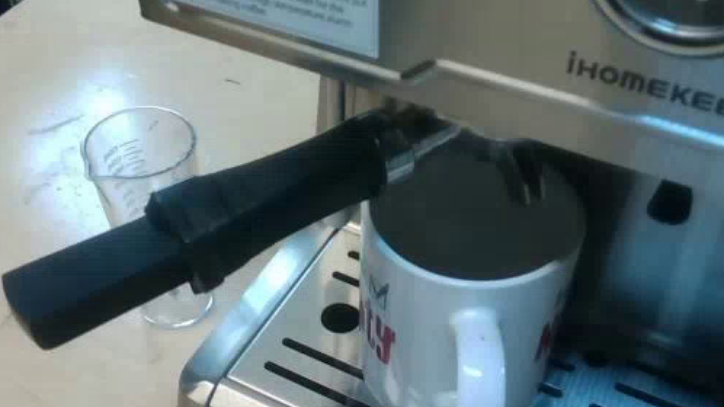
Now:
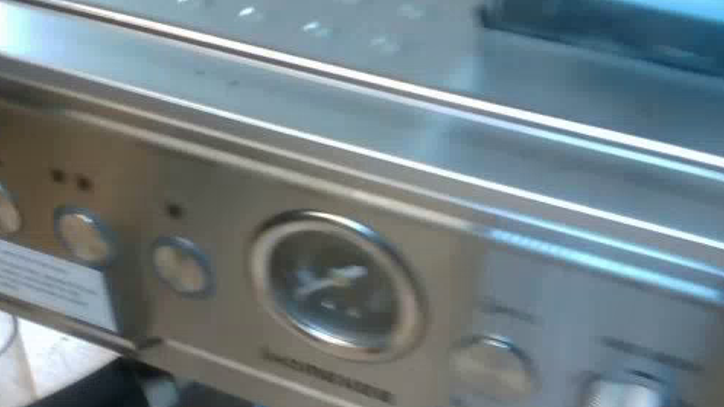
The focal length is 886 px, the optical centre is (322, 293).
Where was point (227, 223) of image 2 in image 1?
out of view
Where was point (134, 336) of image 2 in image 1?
[398, 63]
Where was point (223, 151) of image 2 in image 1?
out of view
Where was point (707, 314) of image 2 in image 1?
out of view
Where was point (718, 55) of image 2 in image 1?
out of view
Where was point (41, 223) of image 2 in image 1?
out of view
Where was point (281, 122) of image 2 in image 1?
out of view
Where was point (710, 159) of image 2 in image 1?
out of view
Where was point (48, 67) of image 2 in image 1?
out of view
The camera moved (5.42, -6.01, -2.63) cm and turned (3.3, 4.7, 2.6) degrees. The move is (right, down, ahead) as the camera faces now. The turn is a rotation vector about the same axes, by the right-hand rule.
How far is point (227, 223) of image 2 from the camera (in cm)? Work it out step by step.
Same point in image 1: out of view, so can't triangulate
Estimated depth ≈ 21.4 cm
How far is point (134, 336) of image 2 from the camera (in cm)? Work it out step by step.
Same point in image 1: (398, 63)
Lens distortion: small
Without the rotation = (398, 63) rotated by (-3.3, -4.7, -2.6) degrees = (315, 116)
Shift in y = 116 − 336 = -220 px
Pixels from centre = 116 − 293 = -177 px
Depth = (focal length × move down − pixels from centre × move ahead) / shift = (886 × (-6.01) − (-177) × (-2.63)) / (-220) = (-5324.86 − 465.51) / (-220) = -5790.37 / (-220) = 26.3 cm
